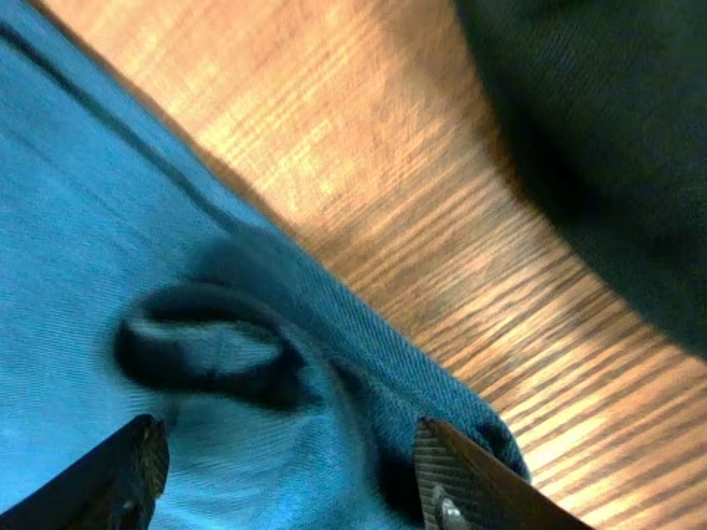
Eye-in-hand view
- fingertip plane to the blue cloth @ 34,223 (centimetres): 5
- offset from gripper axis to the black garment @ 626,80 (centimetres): right by 6, up by 7
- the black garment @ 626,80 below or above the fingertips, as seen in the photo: above
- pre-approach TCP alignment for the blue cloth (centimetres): left by 7, up by 3
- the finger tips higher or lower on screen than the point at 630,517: higher
